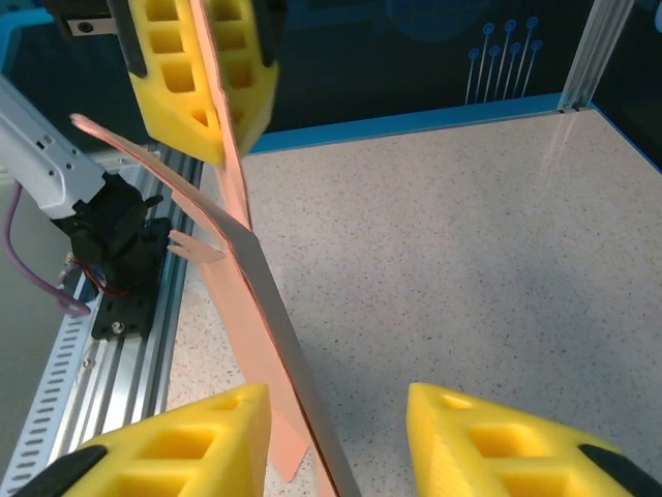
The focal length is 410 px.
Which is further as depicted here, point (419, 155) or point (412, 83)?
point (412, 83)

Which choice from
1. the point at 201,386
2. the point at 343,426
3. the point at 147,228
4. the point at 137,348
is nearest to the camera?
the point at 343,426

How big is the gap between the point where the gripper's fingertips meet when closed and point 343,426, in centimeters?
34.0

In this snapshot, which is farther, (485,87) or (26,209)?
(485,87)

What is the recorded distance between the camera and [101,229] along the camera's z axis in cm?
43.1

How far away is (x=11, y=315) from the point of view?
531 millimetres

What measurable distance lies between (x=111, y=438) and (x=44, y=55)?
2.510ft

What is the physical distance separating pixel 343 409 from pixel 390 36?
581 millimetres

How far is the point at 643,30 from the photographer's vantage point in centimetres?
62.5

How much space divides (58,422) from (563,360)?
541 millimetres

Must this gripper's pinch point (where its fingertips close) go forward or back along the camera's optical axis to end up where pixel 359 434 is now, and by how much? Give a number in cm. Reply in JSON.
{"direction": "forward", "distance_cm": 30.4}

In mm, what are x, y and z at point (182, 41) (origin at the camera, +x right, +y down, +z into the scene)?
(-52, -73, 138)

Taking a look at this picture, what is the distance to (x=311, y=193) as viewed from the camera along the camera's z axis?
632 mm

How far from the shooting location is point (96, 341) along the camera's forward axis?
488 mm

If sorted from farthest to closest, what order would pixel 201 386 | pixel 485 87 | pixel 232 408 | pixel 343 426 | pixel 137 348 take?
pixel 485 87, pixel 137 348, pixel 201 386, pixel 343 426, pixel 232 408

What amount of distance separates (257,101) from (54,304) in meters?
0.533

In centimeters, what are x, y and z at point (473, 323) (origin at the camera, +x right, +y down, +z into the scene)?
(16.2, 8.1, 46.4)

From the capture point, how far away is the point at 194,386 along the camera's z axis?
44.1 cm

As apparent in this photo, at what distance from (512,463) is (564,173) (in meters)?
0.662

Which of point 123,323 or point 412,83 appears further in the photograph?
point 412,83

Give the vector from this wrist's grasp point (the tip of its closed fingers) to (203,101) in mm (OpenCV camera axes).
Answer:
(-47, -87, 48)

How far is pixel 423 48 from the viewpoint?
68.5 cm

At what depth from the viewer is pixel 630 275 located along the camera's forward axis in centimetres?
48.7

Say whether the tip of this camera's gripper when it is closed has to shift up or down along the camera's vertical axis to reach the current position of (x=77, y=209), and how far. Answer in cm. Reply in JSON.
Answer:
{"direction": "up", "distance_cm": 7.9}

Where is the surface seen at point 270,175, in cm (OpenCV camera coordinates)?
(-10.2, -12.7, 67.0)

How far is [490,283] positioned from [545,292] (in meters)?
0.063

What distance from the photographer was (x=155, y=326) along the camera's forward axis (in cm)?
49.7
